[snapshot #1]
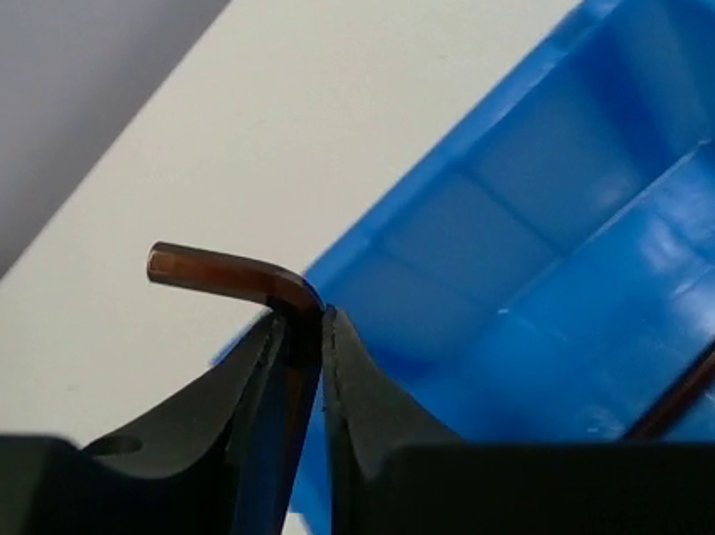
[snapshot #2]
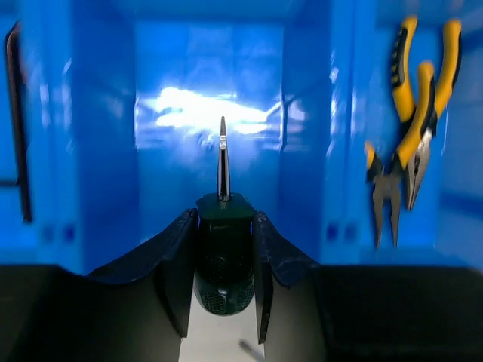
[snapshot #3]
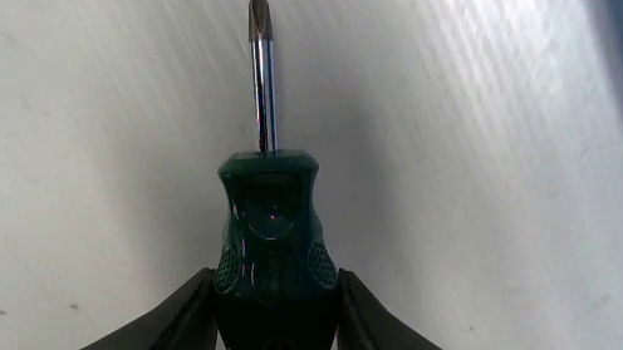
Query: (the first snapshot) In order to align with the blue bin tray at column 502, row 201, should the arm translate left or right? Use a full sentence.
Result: The side of the gripper that the blue bin tray at column 502, row 201 is on is the right.
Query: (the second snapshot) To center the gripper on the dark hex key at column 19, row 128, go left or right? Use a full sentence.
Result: With the gripper as reference, the dark hex key at column 19, row 128 sits to the left.
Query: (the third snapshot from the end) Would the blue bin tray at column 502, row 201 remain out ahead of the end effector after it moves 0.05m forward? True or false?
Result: true
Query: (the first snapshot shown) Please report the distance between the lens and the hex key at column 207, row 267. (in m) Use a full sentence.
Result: The camera's distance to the hex key at column 207, row 267 comes out to 0.127m.
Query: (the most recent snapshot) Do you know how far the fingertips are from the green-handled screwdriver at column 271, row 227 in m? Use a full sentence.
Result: The distance separating the green-handled screwdriver at column 271, row 227 from the fingertips is 0.037m.
